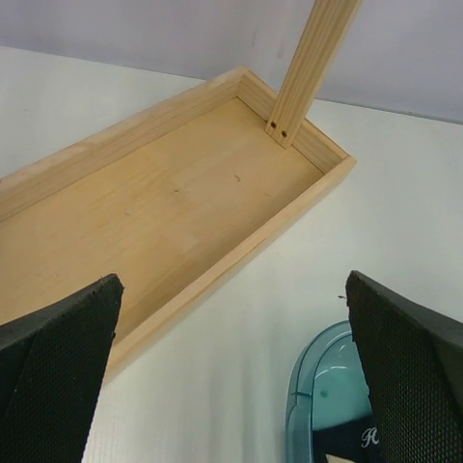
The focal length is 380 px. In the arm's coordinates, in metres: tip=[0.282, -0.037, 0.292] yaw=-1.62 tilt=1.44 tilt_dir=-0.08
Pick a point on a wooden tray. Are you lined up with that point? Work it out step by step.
Wooden tray: pixel (166, 200)
Spot straight below the gripper: (173, 394)
Error right in the picture ≈ -0.029 m
Error up in the picture ≈ 0.233 m
Picture right, in the arm's axes = (cos(yaw), sin(yaw)) = (cos(-1.62), sin(-1.62)) = (-0.049, -0.999)
Picture up, in the arm's axes = (-sin(yaw), cos(yaw)) = (0.999, -0.049)
Move = error right × picture right + error up × picture up = -0.029 × (-0.049, -0.999) + 0.233 × (0.999, -0.049) = (0.234, 0.018) m
Goal = tip + move = (0.282, -0.037) + (0.234, 0.018) = (0.516, -0.019) m
Distance to move = √(0.234² + 0.018²) = 0.235 m
Lined up (within 0.02 m)? 0.235 ≥ 0.02, so no
